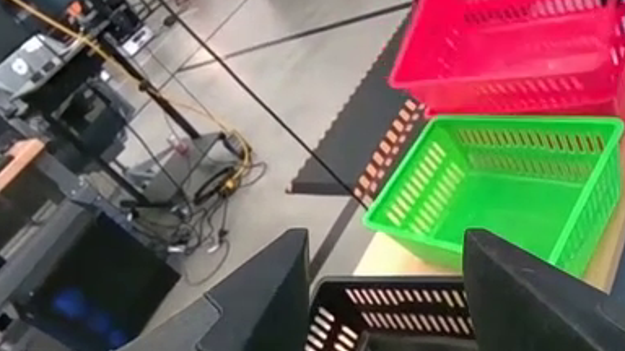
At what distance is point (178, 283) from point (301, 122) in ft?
3.711

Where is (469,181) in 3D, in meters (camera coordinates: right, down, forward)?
(0.132, 0.005, 0.438)

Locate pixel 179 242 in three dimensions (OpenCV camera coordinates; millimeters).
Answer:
(-739, 377, 2992)

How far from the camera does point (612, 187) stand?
0.320 metres

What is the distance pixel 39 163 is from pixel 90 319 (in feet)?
2.862

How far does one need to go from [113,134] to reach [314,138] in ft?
4.776

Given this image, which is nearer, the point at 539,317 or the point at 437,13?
the point at 539,317

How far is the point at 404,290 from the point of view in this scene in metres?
0.339

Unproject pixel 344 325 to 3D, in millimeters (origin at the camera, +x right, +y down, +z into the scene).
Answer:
(23, 109, 382)

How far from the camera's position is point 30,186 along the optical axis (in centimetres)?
290.5

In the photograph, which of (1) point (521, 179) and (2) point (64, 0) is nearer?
(1) point (521, 179)

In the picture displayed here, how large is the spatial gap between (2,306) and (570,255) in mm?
2748

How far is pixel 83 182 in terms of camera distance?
9.248ft

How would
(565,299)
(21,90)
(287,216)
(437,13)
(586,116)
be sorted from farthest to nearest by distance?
(21,90) > (287,216) > (437,13) > (586,116) > (565,299)

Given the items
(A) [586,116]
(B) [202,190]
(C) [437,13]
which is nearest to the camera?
(A) [586,116]

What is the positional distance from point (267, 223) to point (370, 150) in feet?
2.016

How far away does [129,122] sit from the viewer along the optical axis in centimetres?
358.1

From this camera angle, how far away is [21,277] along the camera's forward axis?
2.458 m

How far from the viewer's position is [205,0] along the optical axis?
593.5 centimetres

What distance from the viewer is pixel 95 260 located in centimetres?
246.7

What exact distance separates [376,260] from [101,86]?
3.417m

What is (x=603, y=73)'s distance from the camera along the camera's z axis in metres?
0.327

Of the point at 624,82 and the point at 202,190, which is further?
the point at 202,190
